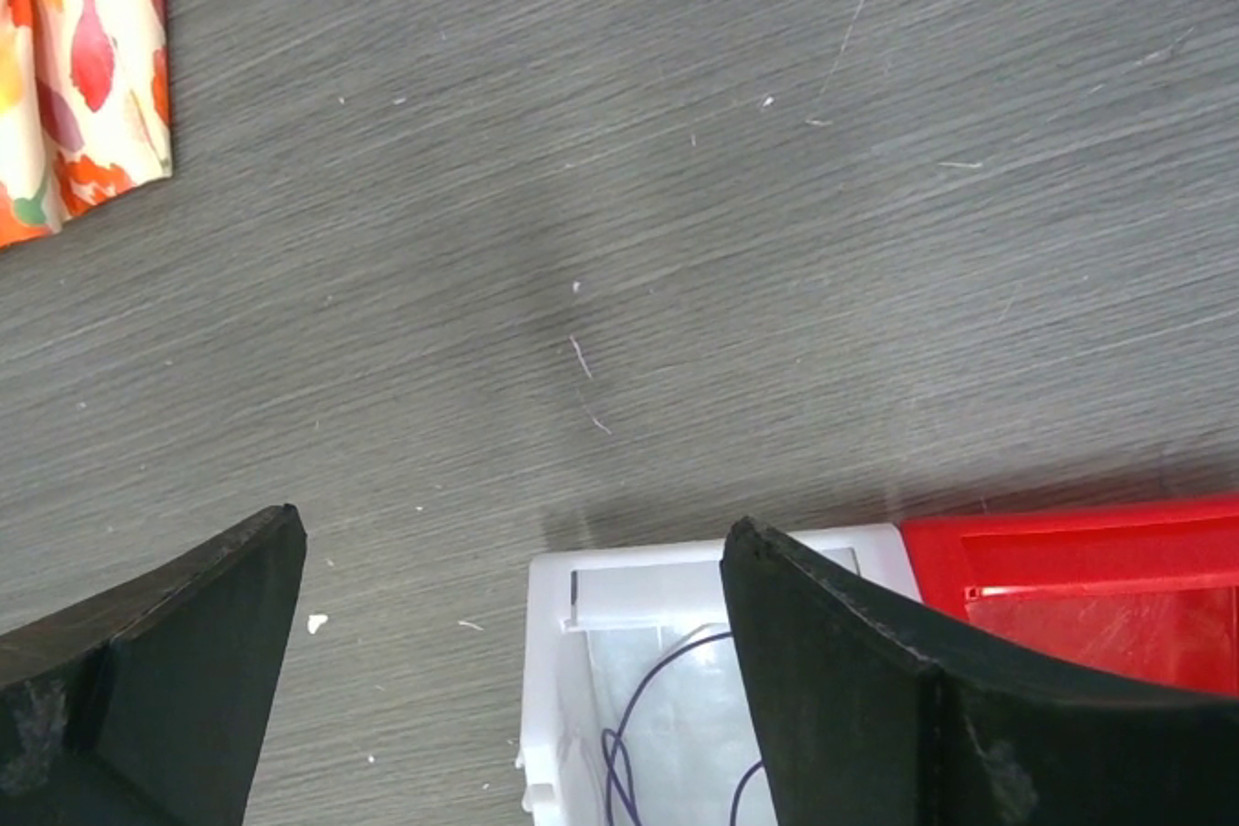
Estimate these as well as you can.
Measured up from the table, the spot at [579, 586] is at 3.7 cm.
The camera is 28.7 cm above the table.
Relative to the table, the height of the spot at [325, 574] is 0.0 cm.
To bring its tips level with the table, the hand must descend 14.6 cm.
